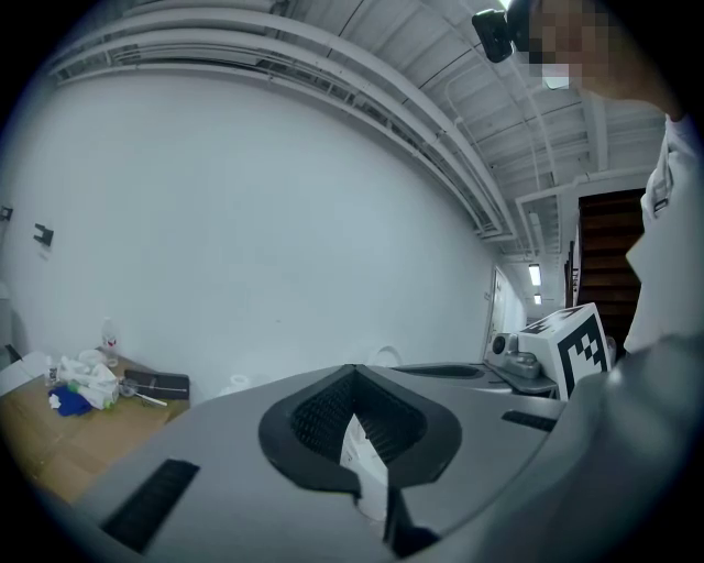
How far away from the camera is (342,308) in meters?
0.956

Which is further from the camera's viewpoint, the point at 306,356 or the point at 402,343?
the point at 402,343

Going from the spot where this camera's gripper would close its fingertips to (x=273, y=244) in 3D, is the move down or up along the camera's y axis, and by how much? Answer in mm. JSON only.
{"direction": "up", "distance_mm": 243}

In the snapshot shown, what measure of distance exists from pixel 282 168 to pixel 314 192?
23.1 centimetres

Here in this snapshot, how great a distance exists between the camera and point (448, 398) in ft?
0.200

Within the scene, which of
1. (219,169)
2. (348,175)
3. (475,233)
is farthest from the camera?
(475,233)

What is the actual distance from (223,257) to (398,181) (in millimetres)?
1335

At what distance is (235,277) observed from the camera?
0.690m

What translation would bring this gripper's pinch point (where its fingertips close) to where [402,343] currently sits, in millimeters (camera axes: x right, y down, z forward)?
(363, 411, 1077)

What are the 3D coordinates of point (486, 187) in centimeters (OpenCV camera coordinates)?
(132.2, -94.1, 124.6)

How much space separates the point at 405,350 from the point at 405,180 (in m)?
1.402

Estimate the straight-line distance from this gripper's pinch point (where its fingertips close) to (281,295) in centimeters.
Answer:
77.5

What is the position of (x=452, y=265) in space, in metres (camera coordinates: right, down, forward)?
(1.031, -0.175, 1.564)

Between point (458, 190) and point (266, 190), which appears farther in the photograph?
point (458, 190)

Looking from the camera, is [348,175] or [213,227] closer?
[213,227]

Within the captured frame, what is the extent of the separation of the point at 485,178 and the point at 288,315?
6.257 ft

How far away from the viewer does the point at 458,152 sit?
107.5cm

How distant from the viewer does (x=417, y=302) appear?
1.275 metres

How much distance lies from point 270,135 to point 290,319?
3.554 feet

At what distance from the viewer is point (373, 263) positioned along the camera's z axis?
106.9 centimetres

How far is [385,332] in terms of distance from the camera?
3.636 feet

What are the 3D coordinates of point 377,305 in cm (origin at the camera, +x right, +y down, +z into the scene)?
(16.4, 15.0, 107.9)

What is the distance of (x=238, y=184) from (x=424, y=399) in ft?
3.397

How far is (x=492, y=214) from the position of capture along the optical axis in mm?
1523

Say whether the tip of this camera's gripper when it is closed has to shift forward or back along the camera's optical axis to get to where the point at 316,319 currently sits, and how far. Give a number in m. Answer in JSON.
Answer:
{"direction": "forward", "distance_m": 0.767}

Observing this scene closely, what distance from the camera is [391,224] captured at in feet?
3.791

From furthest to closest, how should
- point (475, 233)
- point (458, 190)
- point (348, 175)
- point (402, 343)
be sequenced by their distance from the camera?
point (475, 233)
point (458, 190)
point (402, 343)
point (348, 175)
